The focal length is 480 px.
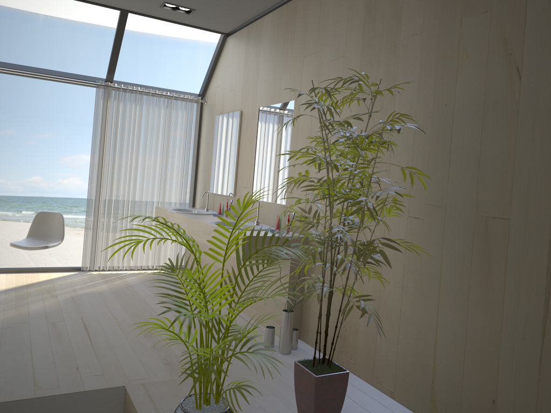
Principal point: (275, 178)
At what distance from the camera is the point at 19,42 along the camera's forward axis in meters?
13.9

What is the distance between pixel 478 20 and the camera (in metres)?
2.37

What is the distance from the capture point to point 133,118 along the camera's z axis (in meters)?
5.39

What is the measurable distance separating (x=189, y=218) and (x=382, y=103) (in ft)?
7.17

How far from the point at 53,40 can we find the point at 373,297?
14358mm

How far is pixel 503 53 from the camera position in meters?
2.23

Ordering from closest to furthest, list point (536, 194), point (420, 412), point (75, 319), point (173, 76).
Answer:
point (536, 194) → point (420, 412) → point (75, 319) → point (173, 76)

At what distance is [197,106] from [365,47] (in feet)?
9.88

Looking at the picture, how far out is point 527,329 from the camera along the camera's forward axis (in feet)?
6.67

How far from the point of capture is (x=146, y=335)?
11.1 ft

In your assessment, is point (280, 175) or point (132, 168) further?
point (132, 168)

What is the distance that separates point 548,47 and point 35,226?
4643 mm

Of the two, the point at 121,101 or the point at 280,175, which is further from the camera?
the point at 121,101

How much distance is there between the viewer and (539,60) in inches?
81.5

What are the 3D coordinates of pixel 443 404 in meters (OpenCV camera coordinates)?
(0.84, 1.14, 2.38)

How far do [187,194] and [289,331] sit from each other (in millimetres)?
2876

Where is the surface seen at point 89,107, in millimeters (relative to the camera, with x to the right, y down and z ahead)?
(-5746, -2185, 14721)

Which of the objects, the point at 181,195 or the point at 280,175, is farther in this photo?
the point at 181,195

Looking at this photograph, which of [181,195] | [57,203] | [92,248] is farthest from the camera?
[57,203]

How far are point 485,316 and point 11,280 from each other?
4.30 m

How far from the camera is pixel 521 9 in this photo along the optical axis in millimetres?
2162

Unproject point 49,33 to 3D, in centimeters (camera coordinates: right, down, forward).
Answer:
(-676, -433, 1424)

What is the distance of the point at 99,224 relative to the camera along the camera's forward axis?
5.27 metres
